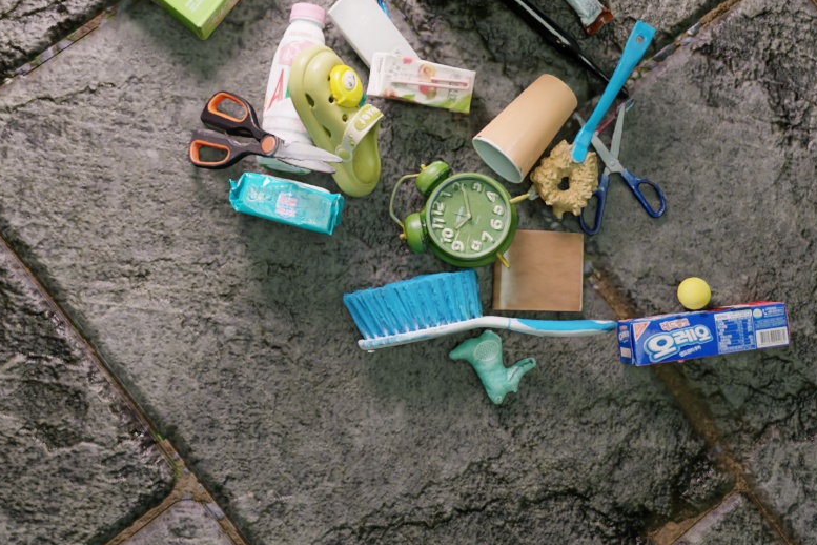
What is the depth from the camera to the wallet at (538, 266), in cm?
119.3
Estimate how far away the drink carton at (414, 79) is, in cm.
114.9
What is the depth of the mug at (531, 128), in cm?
117.4
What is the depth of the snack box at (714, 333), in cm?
120.2
